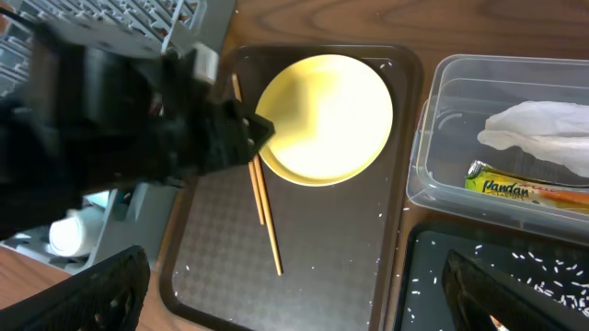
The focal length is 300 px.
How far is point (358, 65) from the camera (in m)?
0.407
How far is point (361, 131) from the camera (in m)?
0.390
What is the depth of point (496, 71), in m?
0.279
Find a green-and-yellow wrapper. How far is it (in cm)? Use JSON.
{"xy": [514, 184], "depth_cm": 31.1}
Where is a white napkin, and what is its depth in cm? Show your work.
Pixel: (538, 129)
Endpoints: (533, 155), (551, 101)
Size in pixels = sqrt((551 - 533)^2 + (155 - 101)^2) = 57 px
Real size ≈ 5.6 cm
Depth = focal length * real size / size in pixels = 300 * 5.6 / 57 = 29.5 cm
